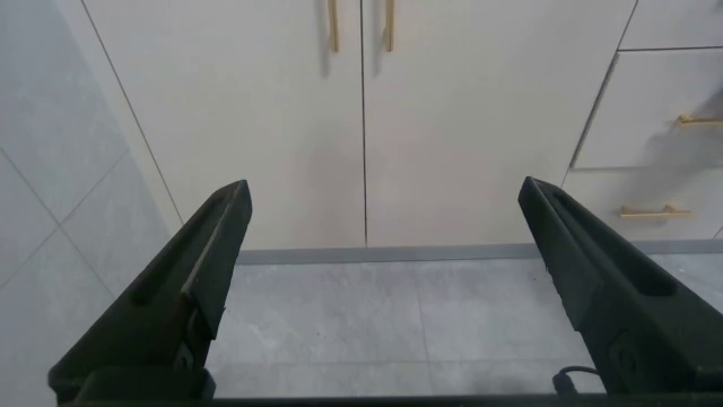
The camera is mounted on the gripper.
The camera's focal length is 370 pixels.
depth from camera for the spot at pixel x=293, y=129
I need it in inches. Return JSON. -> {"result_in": 26.8}
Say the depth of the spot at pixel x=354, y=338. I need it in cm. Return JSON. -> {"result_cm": 85.7}
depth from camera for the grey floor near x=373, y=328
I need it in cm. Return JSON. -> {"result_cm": 87.4}
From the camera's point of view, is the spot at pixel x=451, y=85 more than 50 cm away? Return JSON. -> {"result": true}
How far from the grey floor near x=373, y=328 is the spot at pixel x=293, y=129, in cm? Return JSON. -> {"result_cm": 49.7}
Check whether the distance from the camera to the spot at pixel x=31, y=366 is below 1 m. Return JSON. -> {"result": true}
